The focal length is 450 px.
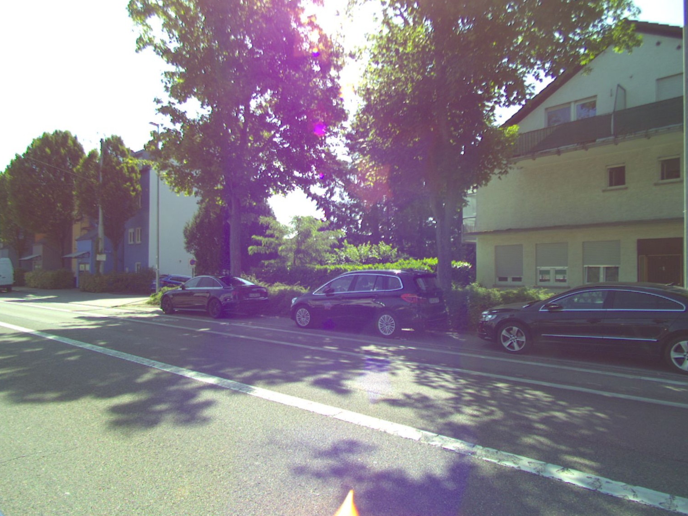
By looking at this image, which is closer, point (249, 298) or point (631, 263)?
point (249, 298)

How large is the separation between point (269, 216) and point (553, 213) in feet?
49.9

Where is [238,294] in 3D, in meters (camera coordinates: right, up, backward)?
(-3.47, -1.15, -14.68)

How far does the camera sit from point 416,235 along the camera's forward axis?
1432 inches

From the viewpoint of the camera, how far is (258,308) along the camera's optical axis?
1529 centimetres

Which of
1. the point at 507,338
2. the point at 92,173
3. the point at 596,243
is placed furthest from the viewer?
the point at 92,173

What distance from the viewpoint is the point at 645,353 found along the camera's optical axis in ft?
25.2

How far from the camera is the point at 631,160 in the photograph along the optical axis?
1673 cm

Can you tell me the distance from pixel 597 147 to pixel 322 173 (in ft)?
33.8

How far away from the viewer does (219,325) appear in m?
13.2

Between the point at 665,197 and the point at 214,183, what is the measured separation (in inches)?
667

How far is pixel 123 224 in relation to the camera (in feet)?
106

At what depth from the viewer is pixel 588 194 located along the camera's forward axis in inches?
699

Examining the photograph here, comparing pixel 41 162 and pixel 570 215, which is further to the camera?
pixel 41 162

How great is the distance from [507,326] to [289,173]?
12.4 meters

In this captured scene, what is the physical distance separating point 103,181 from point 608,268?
1183 inches

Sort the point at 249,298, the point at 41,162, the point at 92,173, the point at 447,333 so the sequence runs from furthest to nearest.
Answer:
1. the point at 41,162
2. the point at 92,173
3. the point at 249,298
4. the point at 447,333

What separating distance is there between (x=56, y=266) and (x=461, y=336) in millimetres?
43815

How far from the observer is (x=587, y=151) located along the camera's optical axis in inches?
671

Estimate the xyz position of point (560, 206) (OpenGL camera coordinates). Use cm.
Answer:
(856, 200, -1846)

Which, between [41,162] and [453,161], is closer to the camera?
[453,161]

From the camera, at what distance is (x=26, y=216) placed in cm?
3556

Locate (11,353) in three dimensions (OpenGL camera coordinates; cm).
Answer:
(-586, -163, -766)
